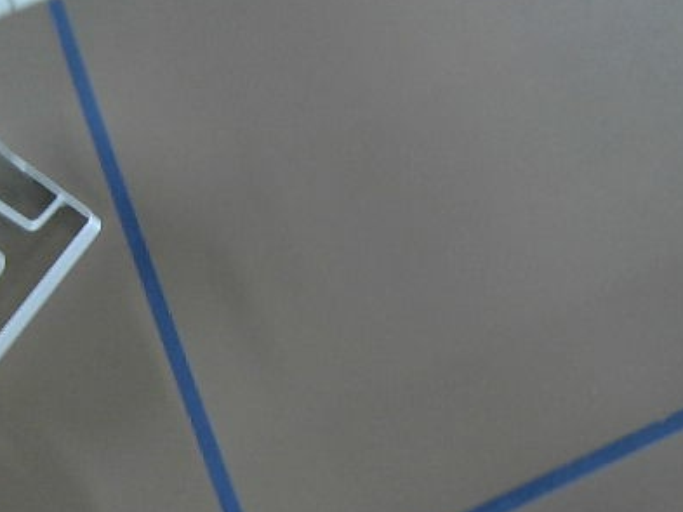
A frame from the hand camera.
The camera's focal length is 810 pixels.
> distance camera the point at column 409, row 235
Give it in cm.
Looks like 47.7cm.
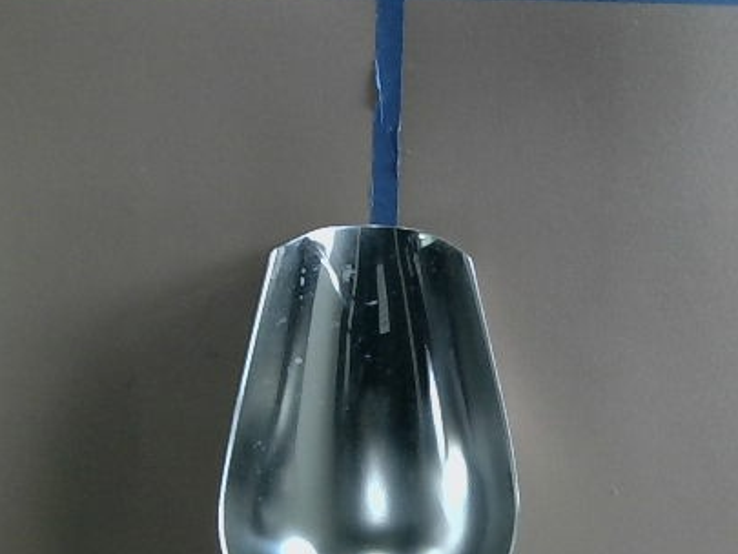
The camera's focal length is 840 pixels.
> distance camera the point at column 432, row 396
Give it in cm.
Looks like 29.2cm.
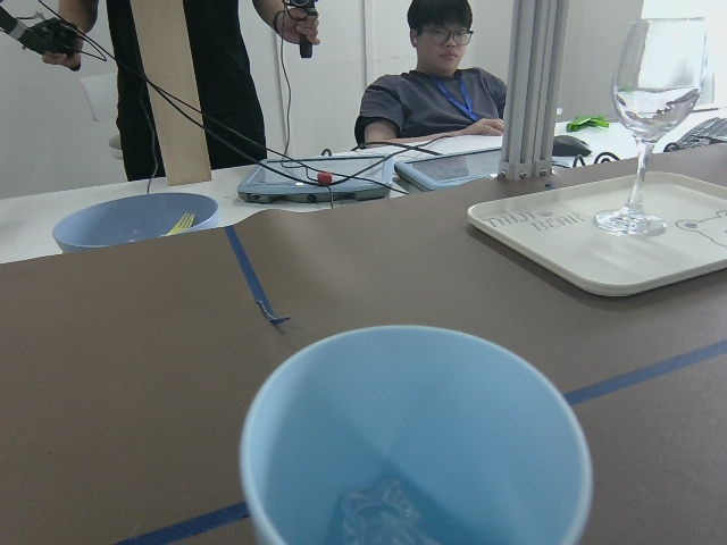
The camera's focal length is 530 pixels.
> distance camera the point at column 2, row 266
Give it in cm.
Looks like 53.4cm.
